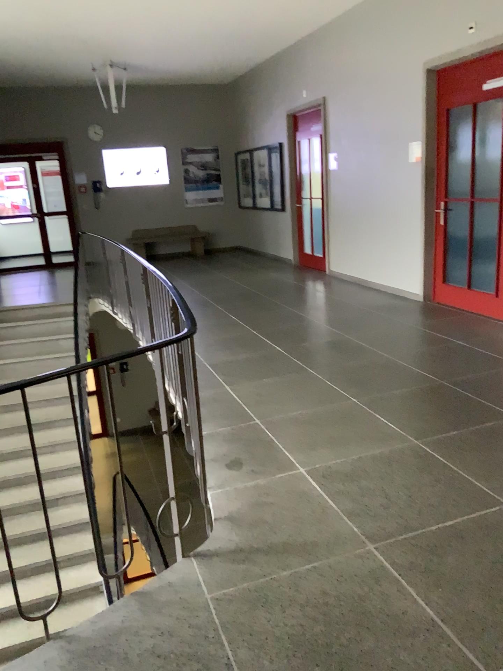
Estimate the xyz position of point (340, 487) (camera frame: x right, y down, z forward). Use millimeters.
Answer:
(435, 768, 2680)

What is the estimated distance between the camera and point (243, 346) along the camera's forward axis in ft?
16.4

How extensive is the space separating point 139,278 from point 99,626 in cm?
323

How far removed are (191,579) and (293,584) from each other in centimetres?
39

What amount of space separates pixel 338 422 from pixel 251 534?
1186mm

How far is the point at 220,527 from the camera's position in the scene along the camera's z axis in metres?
2.44

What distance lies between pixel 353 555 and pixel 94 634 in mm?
996

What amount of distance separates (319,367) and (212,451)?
1.47 meters

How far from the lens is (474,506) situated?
2.45 metres

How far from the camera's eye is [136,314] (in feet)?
14.7

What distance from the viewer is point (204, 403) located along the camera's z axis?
12.5 feet

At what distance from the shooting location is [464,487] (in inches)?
102

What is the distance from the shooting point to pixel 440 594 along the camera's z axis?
196 centimetres

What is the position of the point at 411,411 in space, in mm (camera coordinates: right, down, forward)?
(999, 518, 3453)

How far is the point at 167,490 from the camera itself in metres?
2.27

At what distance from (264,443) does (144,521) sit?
1.18m

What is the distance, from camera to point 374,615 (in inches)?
74.4

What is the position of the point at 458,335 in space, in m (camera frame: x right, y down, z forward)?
(1.82, 0.06, 4.87)
